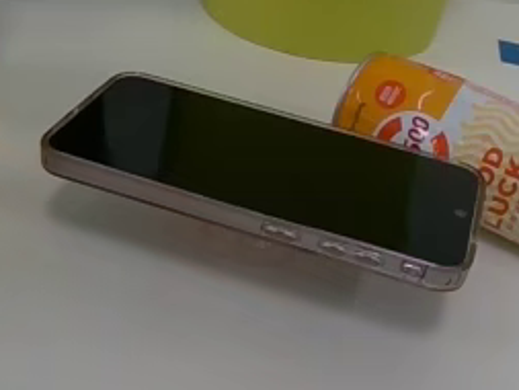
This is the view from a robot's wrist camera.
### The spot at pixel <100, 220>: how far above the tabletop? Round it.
0 cm

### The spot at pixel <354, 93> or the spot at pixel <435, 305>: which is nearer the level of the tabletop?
The spot at pixel <435, 305>

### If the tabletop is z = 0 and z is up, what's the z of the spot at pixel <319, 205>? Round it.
4 cm

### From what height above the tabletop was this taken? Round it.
20 cm

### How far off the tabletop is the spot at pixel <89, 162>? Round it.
4 cm

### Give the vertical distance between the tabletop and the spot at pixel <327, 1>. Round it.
4 cm

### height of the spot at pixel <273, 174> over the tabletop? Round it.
4 cm

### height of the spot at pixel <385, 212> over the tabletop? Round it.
4 cm

